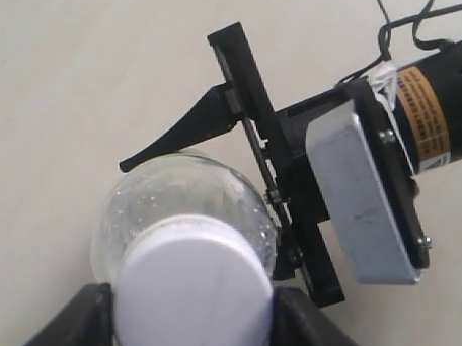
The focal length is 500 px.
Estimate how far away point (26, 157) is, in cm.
34.3
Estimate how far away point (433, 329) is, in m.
0.317
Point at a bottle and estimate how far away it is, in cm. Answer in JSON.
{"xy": [185, 238], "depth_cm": 10.9}
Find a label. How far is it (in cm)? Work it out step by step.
Position in the image: (417, 97)
Endpoints: (410, 66), (438, 166)
Apparent size = sqrt((438 - 410)**2 + (166 - 66)**2) = 104 px
Physical size ~ 5.1 cm
Depth = focal length * physical size / apparent size = 500 * 5.1 / 104 = 24.5 cm
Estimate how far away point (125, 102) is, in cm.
35.0
